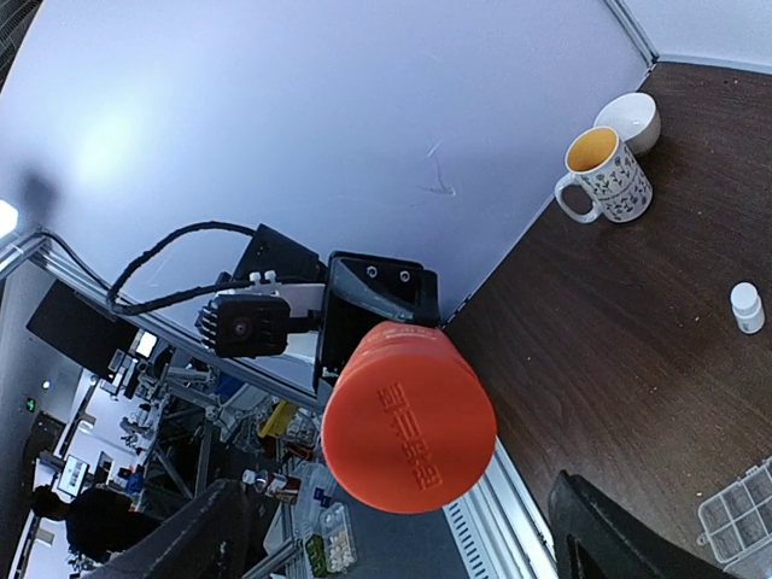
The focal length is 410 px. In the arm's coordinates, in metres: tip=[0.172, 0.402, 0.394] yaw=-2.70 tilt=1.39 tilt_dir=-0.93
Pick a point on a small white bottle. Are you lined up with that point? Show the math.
Small white bottle: at (746, 302)
Spot straight below the gripper: (694, 552)
Offset right in the image ≈ 0.154 m
Offset up in the image ≈ 0.175 m
Image right, in the arm's axes = (cos(yaw), sin(yaw)) = (cos(-2.70), sin(-2.70)) = (-0.904, -0.427)
Image up, in the arm's axes = (-sin(yaw), cos(yaw)) = (0.427, -0.904)
Move = offset right × image right + offset up × image up = 0.154 × (-0.904, -0.427) + 0.175 × (0.427, -0.904) = (-0.064, -0.224) m
Target = tip + move = (0.172, 0.402) + (-0.064, -0.224) = (0.108, 0.178) m
Length of the move = √((-0.064)² + (-0.224)²) = 0.233 m
Lined up (within 0.02 m)? 0.233 ≥ 0.02, so no
